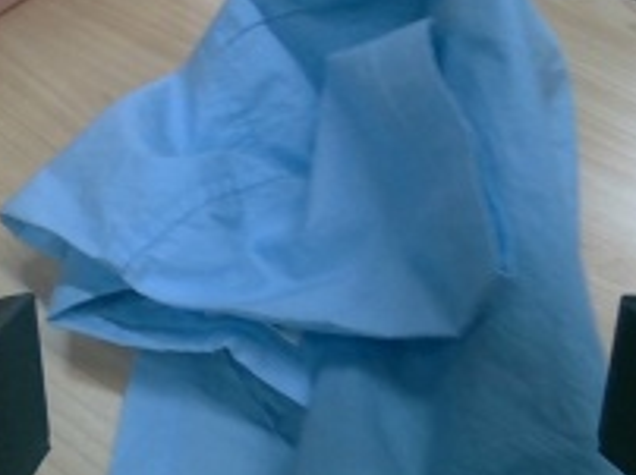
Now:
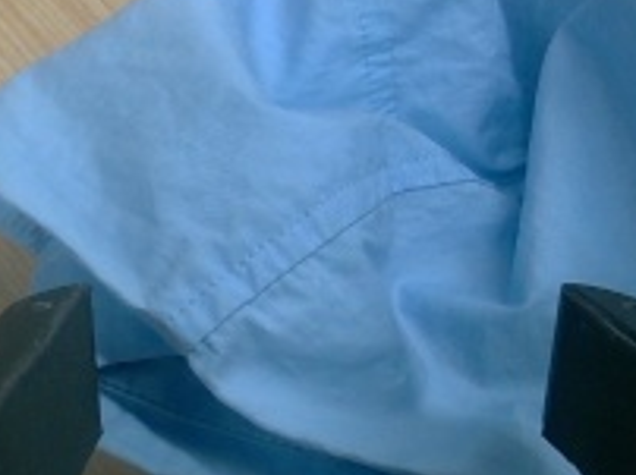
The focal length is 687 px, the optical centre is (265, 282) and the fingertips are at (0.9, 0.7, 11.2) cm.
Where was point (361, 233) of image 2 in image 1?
[209, 209]
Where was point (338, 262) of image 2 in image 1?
[193, 224]
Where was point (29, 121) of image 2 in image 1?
[46, 189]
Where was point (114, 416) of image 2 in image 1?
[99, 323]
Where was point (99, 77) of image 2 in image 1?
[76, 161]
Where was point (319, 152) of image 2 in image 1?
[180, 173]
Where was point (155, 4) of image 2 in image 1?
[102, 120]
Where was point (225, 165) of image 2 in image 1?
[132, 187]
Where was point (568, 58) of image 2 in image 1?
[329, 100]
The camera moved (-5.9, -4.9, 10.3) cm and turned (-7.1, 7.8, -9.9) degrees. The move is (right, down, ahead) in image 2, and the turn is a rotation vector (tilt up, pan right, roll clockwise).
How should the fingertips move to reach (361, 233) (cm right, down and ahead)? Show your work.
Same point in image 1: (209, 209)
Lens distortion: small
Corrected for the turn = (209, 209) rotated by (7.1, -7.8, 9.9) degrees = (133, 102)
Parallax in x = 133 - 361 = -228 px
Pixels from centre = 133 - 265 = -132 px
Depth = (focal length × move right - pixels from centre × move ahead) / parallax = (687 × (-5.9) - (-132) × 10.3) / (-228) = (-4053.3 - (-1359.6)) / (-228) = -2693.7 / (-228) = 11.8 cm
Right of the camera = (x - centre x) × depth / focal length = (361 - 265) × 11.8 / 687 = 1.6 cm
Down from the camera = (y - centre y) × depth / focal length = (233 - 282) × 11.8 / 687 = -0.8 cm
From the fingertips = (right, down, depth) - fingertips = (1.6, -0.8, 11.8) - (0.9, 0.7, 11.2) = (0.7, -1.5, 0.6) cm
Is that point where the fingertips would close? maybe
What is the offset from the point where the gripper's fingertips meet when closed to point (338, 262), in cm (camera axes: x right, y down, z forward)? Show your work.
Same point in image 1: (193, 224)
Lens distortion: small
Corrected for the turn = (193, 224) rotated by (7.1, -7.8, 9.9) degrees = (114, 114)
Parallax in x = 114 - 338 = -224 px
Pixels from centre = 114 - 265 = -151 px
Depth = (focal length × move right - pixels from centre × move ahead) / parallax = (687 × (-5.9) - (-151) × 10.3) / (-224) = (-4053.3 - (-1555.3)) / (-224) = -2498 / (-224) = 11.2 cm
Right of the camera = (x - centre x) × depth / focal length = (338 - 265) × 11.2 / 687 = 1.2 cm
Down from the camera = (y - centre y) × depth / focal length = (262 - 282) × 11.2 / 687 = -0.3 cm
From the fingertips = (right, down, depth) - fingertips = (1.2, -0.3, 11.2) - (0.9, 0.7, 11.2) = (0.3, -1.0, 0.0) cm
Is that point where the fingertips would close? yes
